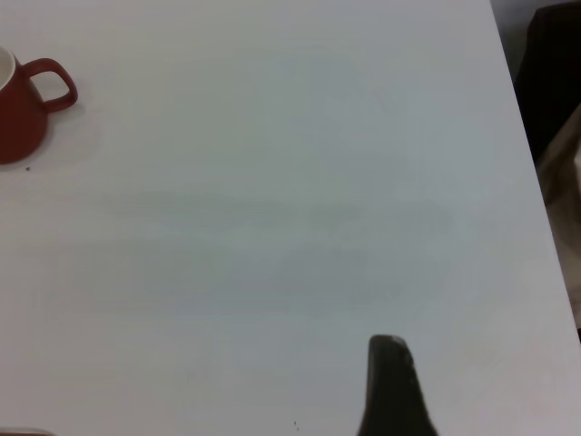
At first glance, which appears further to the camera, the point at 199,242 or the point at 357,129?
the point at 357,129

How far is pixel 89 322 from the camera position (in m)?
0.47

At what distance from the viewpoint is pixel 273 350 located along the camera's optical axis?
46.6 centimetres

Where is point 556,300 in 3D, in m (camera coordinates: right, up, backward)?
(0.243, -0.070, -0.502)

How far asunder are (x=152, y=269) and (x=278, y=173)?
156 millimetres

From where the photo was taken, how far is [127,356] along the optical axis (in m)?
0.46

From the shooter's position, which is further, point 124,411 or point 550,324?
point 550,324

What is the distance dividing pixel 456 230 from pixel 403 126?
0.13 metres

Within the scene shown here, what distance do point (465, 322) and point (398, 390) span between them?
41.6 centimetres

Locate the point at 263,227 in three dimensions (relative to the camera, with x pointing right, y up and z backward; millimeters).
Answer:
(-21, -5, -525)

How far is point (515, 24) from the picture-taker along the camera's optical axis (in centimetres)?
96.7

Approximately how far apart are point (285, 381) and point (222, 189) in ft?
0.65

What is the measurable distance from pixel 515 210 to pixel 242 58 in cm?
33.6

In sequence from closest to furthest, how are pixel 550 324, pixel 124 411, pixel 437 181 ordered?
pixel 124 411 → pixel 550 324 → pixel 437 181

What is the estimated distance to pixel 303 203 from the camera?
54.0cm

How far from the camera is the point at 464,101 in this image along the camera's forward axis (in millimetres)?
615

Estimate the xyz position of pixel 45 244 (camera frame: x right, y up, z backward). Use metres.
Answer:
(-0.217, -0.020, -0.505)

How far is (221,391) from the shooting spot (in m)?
0.45

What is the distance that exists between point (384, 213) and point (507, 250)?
119mm

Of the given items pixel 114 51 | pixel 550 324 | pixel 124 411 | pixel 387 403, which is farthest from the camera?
pixel 114 51

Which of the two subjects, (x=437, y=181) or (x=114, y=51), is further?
(x=114, y=51)

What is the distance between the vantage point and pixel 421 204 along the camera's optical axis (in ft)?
1.79

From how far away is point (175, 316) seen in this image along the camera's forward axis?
18.79 inches
